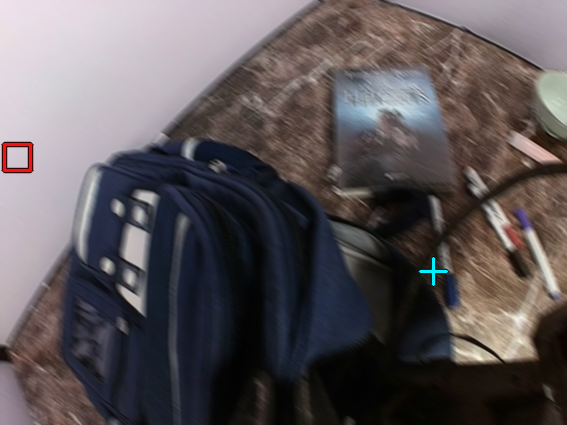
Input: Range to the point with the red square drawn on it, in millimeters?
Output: 348 mm
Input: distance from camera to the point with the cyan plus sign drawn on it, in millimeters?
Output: 322 mm
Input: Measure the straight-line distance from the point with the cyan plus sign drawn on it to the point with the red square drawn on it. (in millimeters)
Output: 600 mm
